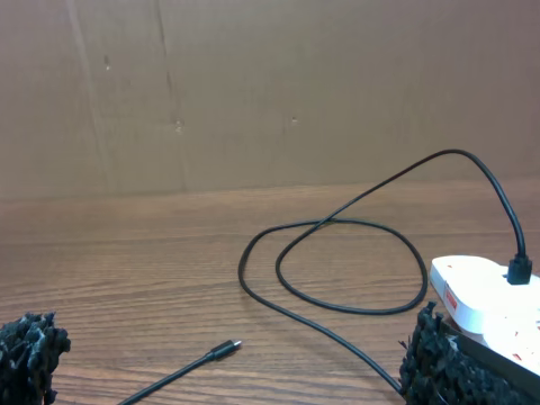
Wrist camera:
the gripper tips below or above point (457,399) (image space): Above.
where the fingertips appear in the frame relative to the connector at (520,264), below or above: Below.
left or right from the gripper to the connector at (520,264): Right.
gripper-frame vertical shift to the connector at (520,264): Down 90 mm.
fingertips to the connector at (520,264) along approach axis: 164 mm.
